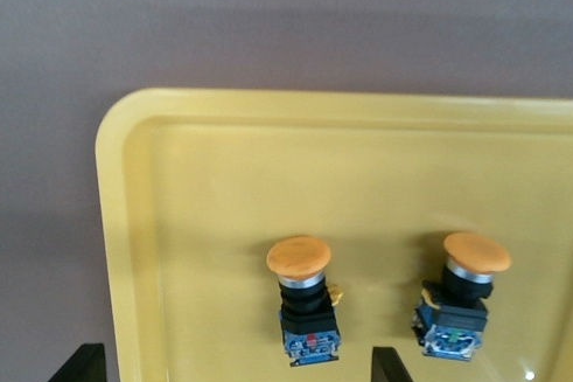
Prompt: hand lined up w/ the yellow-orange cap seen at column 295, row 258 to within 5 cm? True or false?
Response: True

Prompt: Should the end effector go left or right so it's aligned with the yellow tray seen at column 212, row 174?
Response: Left!

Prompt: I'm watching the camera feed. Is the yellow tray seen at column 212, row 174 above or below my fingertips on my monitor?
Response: In the photo, the yellow tray seen at column 212, row 174 is above the fingertips.

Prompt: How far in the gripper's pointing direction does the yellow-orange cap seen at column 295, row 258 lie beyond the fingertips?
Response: 11.1 cm ahead.

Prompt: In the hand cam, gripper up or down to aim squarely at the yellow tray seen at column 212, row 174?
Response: It has to go up to point at the yellow tray seen at column 212, row 174.

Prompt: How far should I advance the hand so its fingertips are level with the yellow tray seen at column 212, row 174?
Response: I'd say 12.3 cm.

